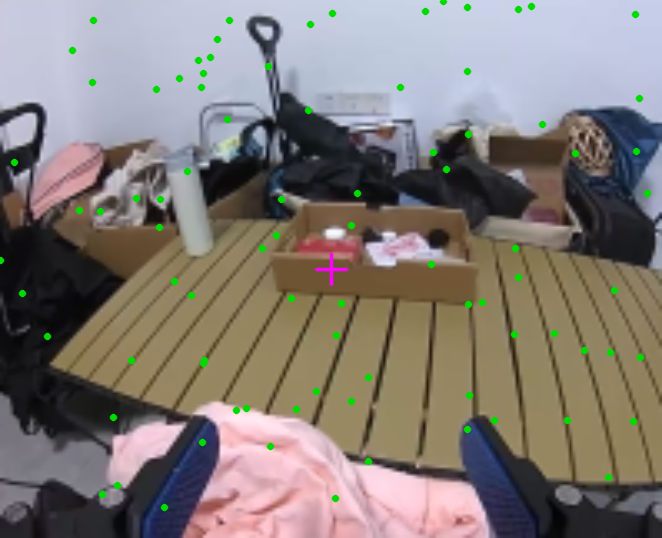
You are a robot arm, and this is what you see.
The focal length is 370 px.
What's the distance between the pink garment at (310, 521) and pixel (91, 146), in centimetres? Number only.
159.6
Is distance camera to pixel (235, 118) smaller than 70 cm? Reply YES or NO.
NO
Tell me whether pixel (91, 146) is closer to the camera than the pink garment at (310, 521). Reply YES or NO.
NO
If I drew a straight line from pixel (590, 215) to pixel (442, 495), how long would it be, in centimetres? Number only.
69.4
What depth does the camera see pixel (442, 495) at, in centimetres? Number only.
29.1
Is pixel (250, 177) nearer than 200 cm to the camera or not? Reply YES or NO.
YES
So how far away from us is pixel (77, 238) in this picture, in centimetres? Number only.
104.9
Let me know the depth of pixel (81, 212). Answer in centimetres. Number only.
108.6
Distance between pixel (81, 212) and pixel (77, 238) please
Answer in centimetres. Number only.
10.1
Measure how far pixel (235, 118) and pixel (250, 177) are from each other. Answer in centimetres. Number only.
35.2
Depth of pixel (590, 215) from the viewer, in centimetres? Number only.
67.3
